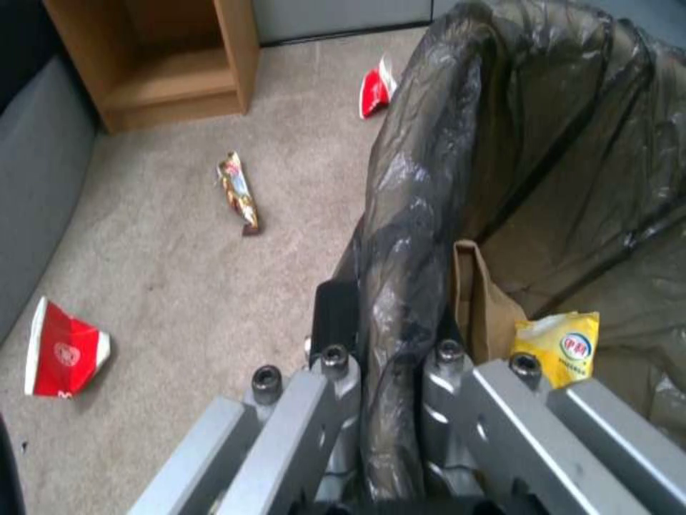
[request] Estimate depth: the point at (254, 146).
[reply] The depth is 884 millimeters.
[request] From the camera's viewpoint, is the point at (114, 238) closer in than the point at (334, 81)?
[reply] Yes.
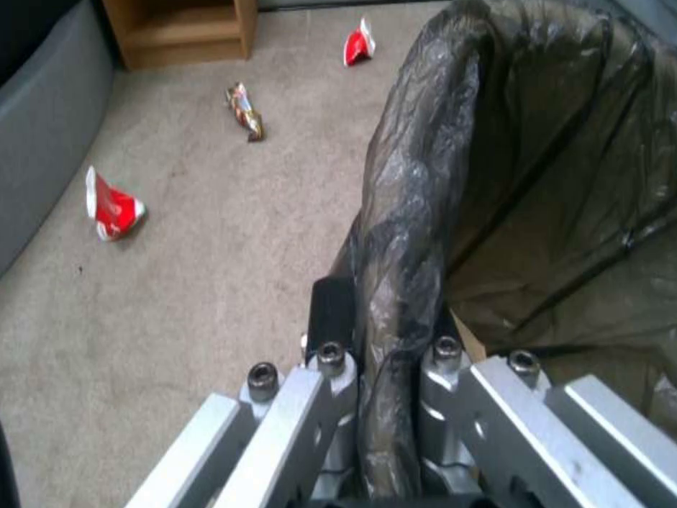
[request] Estimate depth: the gold wrapper seen at (244, 113).
[reply] The depth is 932 millimeters.
[request] From the camera's viewpoint, is the point at (16, 376) closer in than the crushed red-and-white cup seen at (110, 209)?
[reply] Yes.
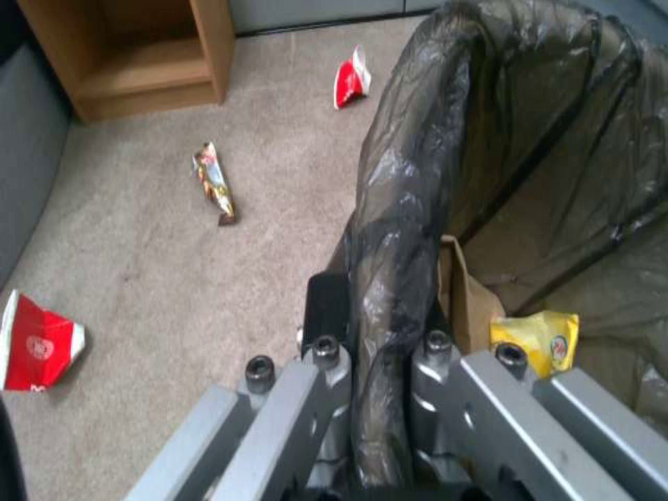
[request] Estimate depth: the point at (243, 197).
[reply] The depth is 751 millimeters.
[request] From the camera's viewpoint, is the gold wrapper seen at (216, 182) closer in than the red-and-white cup seen at (352, 76)?
[reply] Yes.
